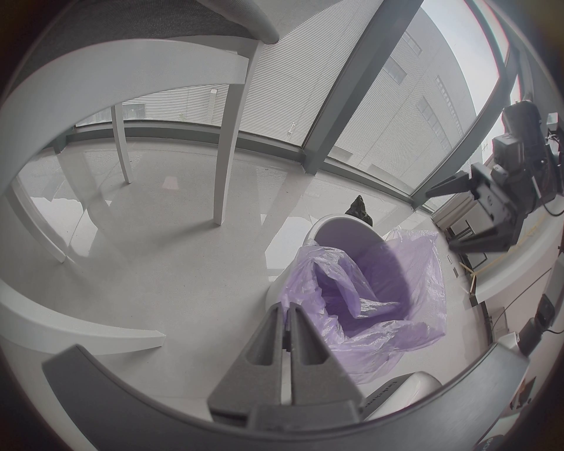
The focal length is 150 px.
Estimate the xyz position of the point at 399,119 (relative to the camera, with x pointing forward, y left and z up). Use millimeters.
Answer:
(684, -730, 667)

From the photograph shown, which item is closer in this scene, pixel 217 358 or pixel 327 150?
pixel 217 358

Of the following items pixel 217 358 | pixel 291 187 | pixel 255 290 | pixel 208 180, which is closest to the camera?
pixel 217 358

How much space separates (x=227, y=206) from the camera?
1.558ft

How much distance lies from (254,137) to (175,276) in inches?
28.55

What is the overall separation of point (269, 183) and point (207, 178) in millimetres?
249

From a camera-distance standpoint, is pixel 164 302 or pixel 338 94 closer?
pixel 164 302

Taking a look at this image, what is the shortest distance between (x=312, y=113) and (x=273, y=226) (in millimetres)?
632

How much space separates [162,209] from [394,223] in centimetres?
124.7

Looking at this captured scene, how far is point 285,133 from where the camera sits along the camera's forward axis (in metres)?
0.75

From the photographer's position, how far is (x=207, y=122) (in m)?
0.62

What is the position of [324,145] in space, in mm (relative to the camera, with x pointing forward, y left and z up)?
(655, -191, 378)

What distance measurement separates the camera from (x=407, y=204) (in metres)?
1.35

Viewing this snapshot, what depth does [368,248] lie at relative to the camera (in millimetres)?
288

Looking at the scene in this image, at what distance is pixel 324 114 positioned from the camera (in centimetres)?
61.4

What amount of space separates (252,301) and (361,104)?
101.3 centimetres

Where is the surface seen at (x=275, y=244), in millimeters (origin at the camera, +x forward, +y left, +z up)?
(459, 26, -57)

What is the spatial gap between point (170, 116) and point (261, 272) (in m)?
0.84

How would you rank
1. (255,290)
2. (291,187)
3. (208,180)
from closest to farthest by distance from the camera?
(255,290) → (208,180) → (291,187)

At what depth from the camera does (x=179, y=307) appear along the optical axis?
264mm

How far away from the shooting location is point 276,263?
16.69 inches

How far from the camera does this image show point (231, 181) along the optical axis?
1.805 ft

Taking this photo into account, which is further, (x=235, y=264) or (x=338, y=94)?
(x=338, y=94)
